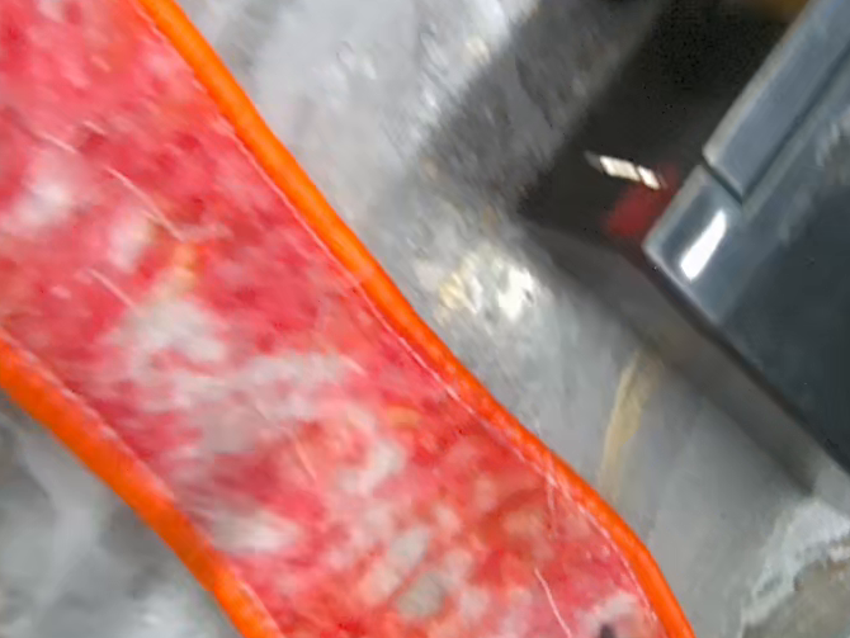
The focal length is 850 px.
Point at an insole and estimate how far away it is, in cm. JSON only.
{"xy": [31, 137], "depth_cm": 13.2}
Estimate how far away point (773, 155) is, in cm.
12.3
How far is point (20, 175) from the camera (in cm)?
13.2
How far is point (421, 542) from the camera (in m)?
0.160
